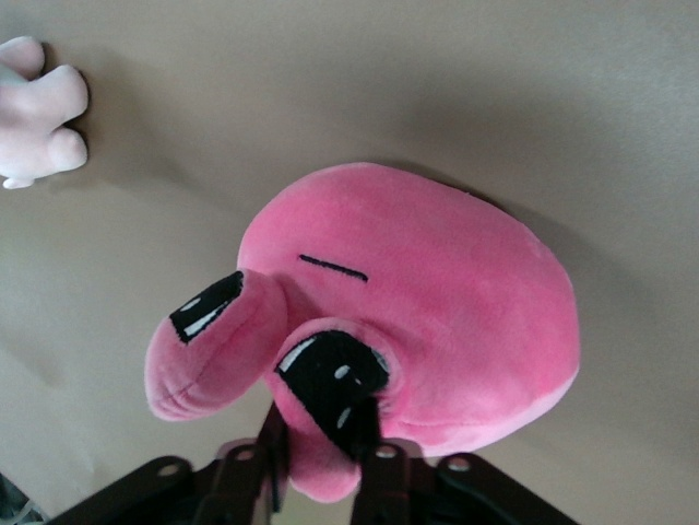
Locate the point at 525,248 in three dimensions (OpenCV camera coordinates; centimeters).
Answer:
(8.4, -0.7, 20.3)

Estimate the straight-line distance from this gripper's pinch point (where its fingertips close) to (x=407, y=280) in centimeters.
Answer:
6.3

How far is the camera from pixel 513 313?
177 mm

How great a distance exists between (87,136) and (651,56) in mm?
443

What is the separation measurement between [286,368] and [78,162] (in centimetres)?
37.7

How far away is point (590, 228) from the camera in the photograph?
240 mm

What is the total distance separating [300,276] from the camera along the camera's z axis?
0.167 meters

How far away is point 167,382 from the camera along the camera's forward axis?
13.4 cm

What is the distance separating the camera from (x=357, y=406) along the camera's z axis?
0.140 meters

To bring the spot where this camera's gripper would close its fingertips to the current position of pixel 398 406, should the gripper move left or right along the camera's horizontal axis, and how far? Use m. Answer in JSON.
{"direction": "right", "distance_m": 0.027}

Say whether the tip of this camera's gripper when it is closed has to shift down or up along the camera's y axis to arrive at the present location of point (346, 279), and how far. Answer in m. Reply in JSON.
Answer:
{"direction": "up", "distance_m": 0.054}

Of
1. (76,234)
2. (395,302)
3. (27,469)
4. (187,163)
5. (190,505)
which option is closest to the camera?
(190,505)

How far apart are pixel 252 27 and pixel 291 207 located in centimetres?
17.9

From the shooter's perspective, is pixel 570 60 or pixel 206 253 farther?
pixel 206 253

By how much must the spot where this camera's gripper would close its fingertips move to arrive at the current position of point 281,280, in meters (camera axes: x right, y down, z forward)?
(-0.018, -0.053, 0.006)

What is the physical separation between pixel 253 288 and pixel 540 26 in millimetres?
201

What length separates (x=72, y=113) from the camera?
1.219ft

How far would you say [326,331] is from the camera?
14.4 centimetres

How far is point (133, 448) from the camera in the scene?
1.803ft

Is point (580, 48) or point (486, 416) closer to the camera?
point (486, 416)

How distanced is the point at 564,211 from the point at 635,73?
0.248ft

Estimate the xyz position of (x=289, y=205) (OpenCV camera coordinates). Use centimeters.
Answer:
(-2.8, -2.6, 18.8)

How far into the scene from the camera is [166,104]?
1.132 feet

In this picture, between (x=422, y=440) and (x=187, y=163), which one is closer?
(x=422, y=440)

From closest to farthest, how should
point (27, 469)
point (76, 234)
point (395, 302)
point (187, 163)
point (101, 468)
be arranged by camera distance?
point (395, 302) → point (187, 163) → point (76, 234) → point (101, 468) → point (27, 469)

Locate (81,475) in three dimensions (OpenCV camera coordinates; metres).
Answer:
(-0.417, 0.324, 0.644)

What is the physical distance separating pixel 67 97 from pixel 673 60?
1.423ft
